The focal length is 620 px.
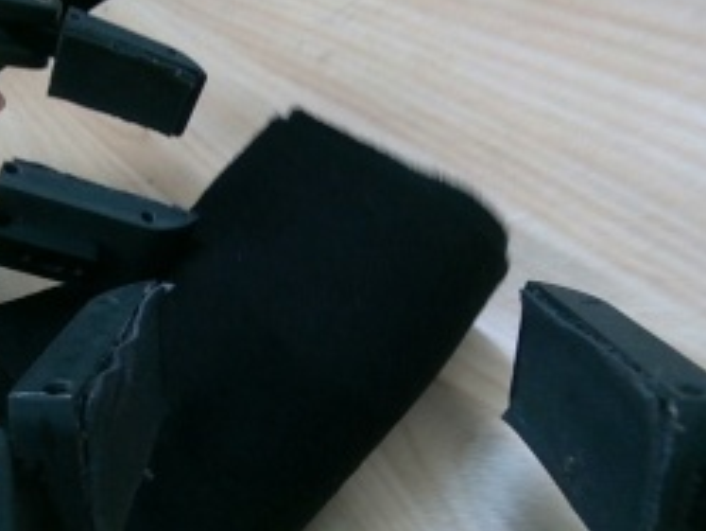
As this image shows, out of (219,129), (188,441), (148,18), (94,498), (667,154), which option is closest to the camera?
(94,498)

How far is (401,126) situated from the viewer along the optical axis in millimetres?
200

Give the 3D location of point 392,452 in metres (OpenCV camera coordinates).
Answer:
(0.008, 0.041, 0.135)

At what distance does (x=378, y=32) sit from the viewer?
0.237m

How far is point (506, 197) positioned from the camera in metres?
0.172

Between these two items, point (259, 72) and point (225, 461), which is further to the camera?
point (259, 72)

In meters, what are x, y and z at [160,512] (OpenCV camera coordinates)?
(-0.034, 0.044, 0.106)

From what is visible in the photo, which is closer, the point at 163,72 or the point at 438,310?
the point at 438,310

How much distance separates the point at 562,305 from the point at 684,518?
30 mm

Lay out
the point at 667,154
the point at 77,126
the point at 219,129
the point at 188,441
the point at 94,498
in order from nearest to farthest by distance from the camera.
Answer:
the point at 94,498 < the point at 188,441 < the point at 667,154 < the point at 219,129 < the point at 77,126

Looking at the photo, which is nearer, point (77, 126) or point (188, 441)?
point (188, 441)

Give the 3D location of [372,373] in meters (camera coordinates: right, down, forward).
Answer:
(0.003, 0.018, 0.105)

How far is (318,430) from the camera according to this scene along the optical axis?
0.365 ft

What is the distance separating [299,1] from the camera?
0.267m

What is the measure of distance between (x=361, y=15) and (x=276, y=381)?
7.10 inches

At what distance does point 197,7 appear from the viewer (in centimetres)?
29.3

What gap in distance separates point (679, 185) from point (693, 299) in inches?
1.33

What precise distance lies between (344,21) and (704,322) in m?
0.173

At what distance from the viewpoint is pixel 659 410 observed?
0.068 metres

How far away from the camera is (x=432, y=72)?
213 mm

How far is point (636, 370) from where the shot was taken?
7.3 cm

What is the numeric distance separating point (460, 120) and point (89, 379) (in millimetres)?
154
